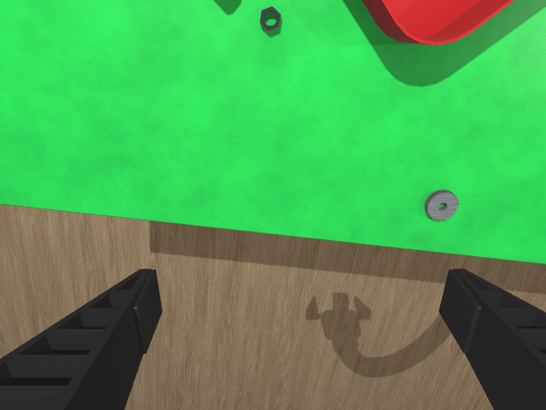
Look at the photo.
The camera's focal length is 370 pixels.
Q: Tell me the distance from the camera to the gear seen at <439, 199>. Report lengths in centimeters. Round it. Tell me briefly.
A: Roughly 45 centimeters.
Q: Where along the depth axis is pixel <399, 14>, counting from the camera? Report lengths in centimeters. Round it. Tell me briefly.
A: Depth: 37 centimeters.
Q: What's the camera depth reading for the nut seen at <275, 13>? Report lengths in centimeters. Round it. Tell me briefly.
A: About 37 centimeters from the camera.
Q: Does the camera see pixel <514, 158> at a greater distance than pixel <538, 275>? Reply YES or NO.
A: NO
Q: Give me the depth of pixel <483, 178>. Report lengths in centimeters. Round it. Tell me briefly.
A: About 45 centimeters from the camera.
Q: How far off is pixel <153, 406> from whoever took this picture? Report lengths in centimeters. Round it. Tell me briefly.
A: Roughly 168 centimeters.
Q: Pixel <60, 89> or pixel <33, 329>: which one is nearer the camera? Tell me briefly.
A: Looks like pixel <60, 89>.
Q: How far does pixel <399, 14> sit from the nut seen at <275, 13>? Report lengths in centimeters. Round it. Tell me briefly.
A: Best guess: 12 centimeters.
